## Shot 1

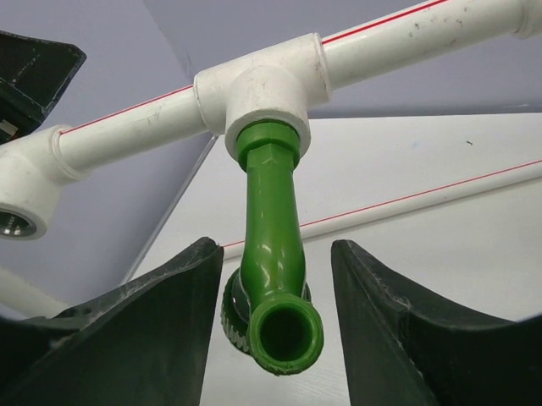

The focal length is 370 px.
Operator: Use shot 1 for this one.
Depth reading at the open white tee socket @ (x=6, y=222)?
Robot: about 20.1 cm
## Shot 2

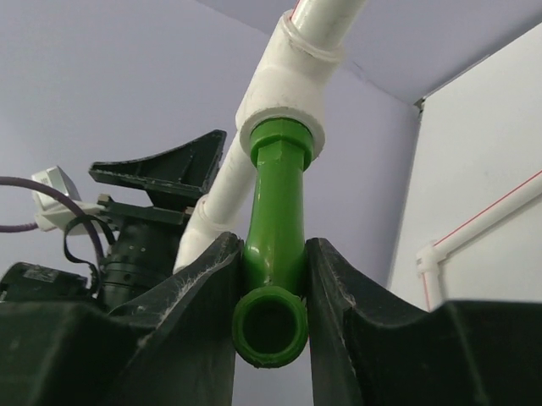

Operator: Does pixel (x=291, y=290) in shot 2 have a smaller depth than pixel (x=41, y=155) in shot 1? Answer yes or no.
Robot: yes
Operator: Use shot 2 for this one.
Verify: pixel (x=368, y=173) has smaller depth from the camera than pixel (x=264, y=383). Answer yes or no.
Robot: no
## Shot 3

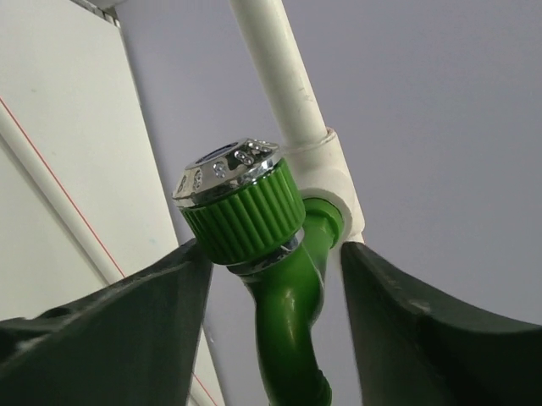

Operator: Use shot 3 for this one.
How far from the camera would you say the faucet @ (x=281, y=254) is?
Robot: about 11.6 cm
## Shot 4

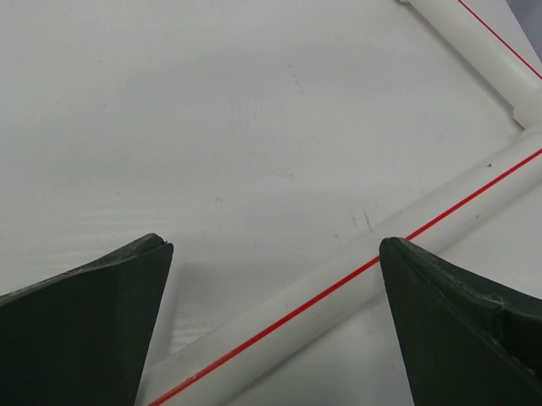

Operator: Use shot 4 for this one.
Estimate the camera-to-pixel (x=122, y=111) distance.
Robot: about 20.9 cm
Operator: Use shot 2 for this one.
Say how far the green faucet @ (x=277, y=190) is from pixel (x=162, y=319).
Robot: about 7.3 cm
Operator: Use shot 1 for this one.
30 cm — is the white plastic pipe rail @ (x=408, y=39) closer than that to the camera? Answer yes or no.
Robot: yes
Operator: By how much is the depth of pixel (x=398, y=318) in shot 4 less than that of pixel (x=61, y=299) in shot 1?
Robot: 48.9 cm
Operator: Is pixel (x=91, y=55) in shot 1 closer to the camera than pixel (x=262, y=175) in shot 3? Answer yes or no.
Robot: no
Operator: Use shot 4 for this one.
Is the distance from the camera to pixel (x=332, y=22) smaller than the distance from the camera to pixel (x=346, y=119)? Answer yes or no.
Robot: no
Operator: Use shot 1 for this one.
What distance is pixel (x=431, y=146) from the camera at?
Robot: about 60.6 cm
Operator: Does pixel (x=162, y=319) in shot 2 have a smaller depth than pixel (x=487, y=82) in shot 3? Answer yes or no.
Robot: yes
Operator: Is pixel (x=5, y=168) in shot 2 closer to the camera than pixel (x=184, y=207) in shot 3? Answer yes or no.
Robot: no
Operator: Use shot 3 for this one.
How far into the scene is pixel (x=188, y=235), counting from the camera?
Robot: about 73.2 cm
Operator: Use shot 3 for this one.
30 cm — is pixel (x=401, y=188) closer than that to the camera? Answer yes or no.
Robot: no
